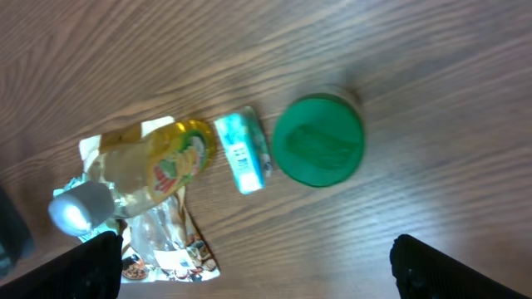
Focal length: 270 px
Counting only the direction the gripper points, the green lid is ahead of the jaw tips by 10.1 cm.
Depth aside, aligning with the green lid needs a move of 3.7 cm right and 0.3 cm up.
